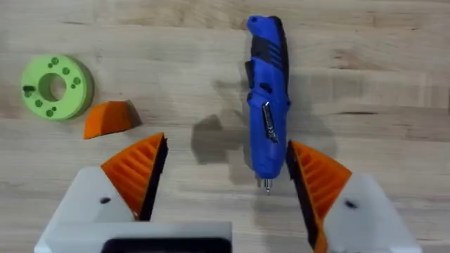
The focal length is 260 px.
Width-wise, the blue screwdriver at column 267, row 98 comes in at 0.052m.
The longest measurement of the blue screwdriver at column 267, row 98 is around 0.202m.
The camera's distance to the blue screwdriver at column 267, row 98 comes out to 0.316m.
